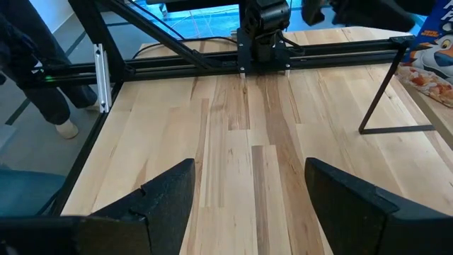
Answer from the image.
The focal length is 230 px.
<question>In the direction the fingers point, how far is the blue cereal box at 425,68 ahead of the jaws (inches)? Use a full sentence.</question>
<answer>Along where the gripper points, the separation between its tips and the blue cereal box is 7.5 in.</answer>
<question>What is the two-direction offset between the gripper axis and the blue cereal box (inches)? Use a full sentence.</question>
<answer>The alignment correction needed for the blue cereal box in the end effector's frame is 9.0 in to the right and 1.0 in up.</answer>
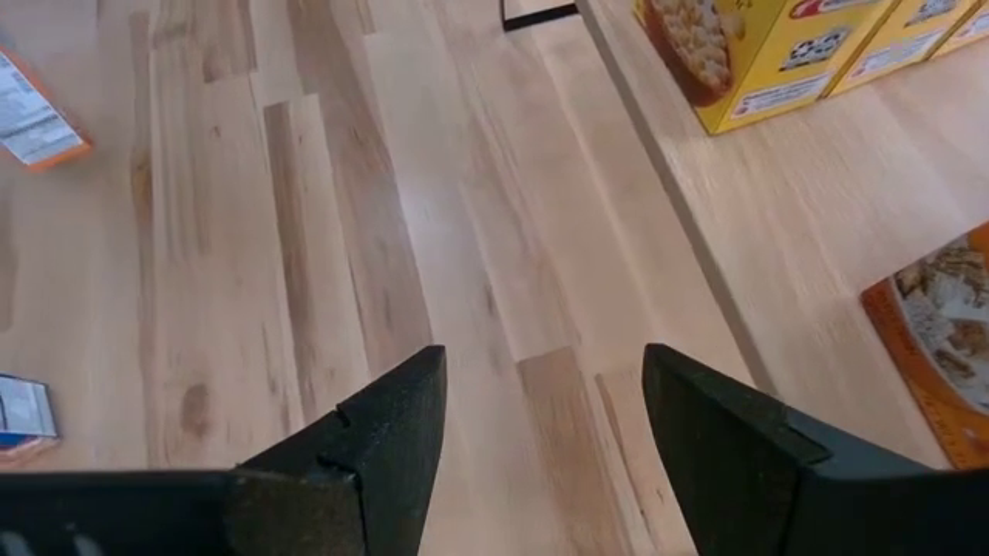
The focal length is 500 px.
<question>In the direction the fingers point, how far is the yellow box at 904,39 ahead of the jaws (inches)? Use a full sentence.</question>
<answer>Along where the gripper points, the separation between its tips and the yellow box at 904,39 is 3.9 in.</answer>
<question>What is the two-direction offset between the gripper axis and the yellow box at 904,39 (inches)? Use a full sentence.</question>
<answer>The alignment correction needed for the yellow box at 904,39 in the end effector's frame is 5.2 in to the right and 2.9 in up.</answer>
